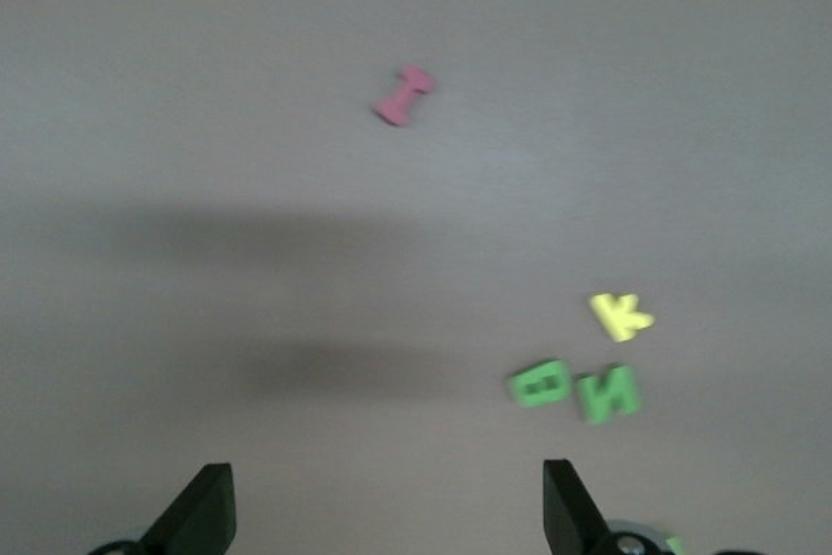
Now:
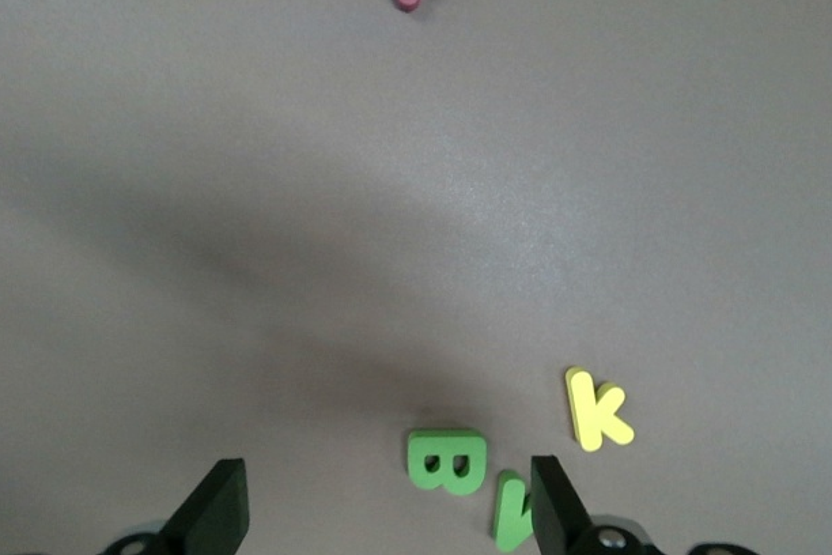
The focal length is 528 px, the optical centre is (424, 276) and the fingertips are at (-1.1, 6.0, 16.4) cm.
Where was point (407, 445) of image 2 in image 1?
[507, 385]
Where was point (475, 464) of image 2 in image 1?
[559, 378]
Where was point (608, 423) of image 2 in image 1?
[632, 318]
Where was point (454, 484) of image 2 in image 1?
[552, 395]
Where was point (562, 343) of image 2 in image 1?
[578, 282]
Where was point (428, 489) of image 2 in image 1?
[535, 405]
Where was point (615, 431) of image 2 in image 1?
[640, 321]
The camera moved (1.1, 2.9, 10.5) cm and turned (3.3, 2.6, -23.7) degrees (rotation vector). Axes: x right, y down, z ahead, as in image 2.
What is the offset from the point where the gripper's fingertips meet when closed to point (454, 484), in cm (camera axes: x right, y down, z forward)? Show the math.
Same point in image 1: (552, 395)
Lens distortion: small
With the camera's turn undone = (552, 395) rotated by (-3.3, -2.6, 23.7) degrees = (464, 463)
Disparity in y = 463 - 484 = -21 px
Pixels from centre = 463 - 276 = 187 px
Depth = (focal length * move down - pixels from centre * move ahead) / disparity = (528 * 2.9 - 187 * 10.5) / (-21) = (1531.2 - 1963.5) / (-21) = -432.3 / (-21) = 20.6 cm
Right of the camera = (x - centre x) * depth / focal length = (454 - 424) * 20.6 / 528 = 1.2 cm
Down from the camera = (y - centre y) * depth / focal length = (484 - 276) * 20.6 / 528 = 8.1 cm
Offset = (right, down, depth) - fingertips = (1.2, 8.1, 20.6) - (-1.1, 6.0, 16.4) = (2.3, 2.1, 4.2) cm
Would the fingertips close on that exact spot? no
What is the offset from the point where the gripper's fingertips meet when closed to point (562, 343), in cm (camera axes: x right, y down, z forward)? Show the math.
Same point in image 1: (578, 282)
Lens distortion: small, but the parallax is too slight for a reliable depth
Depth by eye ~ 21.3 cm
Right of the camera = (x - centre x) * depth / focal length = (562 - 424) * 21.3 / 528 = 5.6 cm
Down from the camera = (y - centre y) * depth / focal length = (343 - 276) * 21.3 / 528 = 2.7 cm
Offset = (right, down, depth) - fingertips = (5.6, 2.7, 21.3) - (-1.1, 6.0, 16.4) = (6.7, -3.3, 4.9) cm
Would the fingertips close on that exact spot? no
